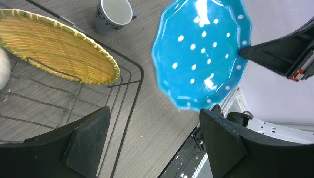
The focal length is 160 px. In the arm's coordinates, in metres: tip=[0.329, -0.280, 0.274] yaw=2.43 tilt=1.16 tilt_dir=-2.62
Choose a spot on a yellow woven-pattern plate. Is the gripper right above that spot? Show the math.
Yellow woven-pattern plate: at (55, 48)
Going straight down, the gripper lands at: (84, 113)
Error right in the picture ~ -0.073 m
Error up in the picture ~ 0.097 m
Picture right, in the arm's axes = (cos(yaw), sin(yaw)) = (cos(2.43), sin(2.43)) = (-0.757, 0.653)
Picture up, in the arm's axes = (-sin(yaw), cos(yaw)) = (-0.653, -0.757)
Move = error right * picture right + error up * picture up = -0.073 * (-0.757, 0.653) + 0.097 * (-0.653, -0.757) = (-0.008, -0.121) m
Goal = tip + move = (0.329, -0.280) + (-0.008, -0.121) = (0.321, -0.401) m
Distance to move = sqrt((-0.008)**2 + (-0.121)**2) = 0.121 m
Lined up (within 0.02 m)? 0.121 >= 0.02, so no
